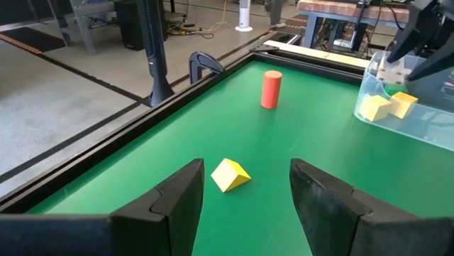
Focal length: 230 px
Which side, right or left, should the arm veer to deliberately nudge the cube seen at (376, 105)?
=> right
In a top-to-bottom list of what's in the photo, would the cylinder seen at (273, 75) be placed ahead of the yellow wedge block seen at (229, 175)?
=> yes
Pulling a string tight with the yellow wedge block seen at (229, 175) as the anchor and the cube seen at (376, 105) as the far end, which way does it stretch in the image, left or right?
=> right
